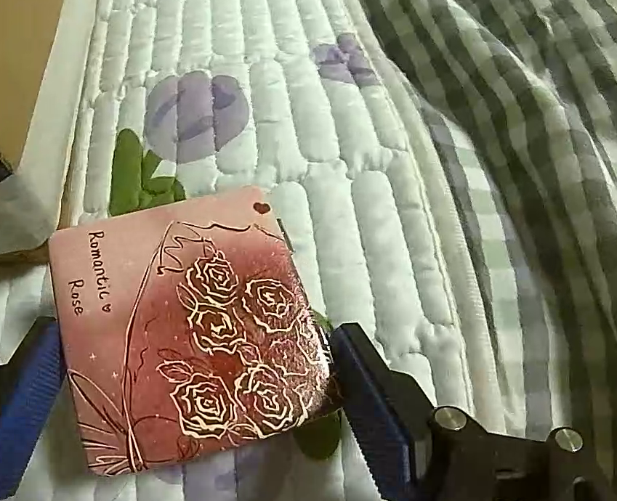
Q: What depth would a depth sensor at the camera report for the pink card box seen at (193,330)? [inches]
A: I'd estimate 4.2 inches.
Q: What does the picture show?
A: A gripper with blue jaws is around a pink square item decorated with roses, above a white quilted cloth with purple and green prints, beside a checkered fabric.
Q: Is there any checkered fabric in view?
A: Yes, there is checkered fabric on the right.
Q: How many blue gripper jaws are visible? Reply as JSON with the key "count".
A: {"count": 2}
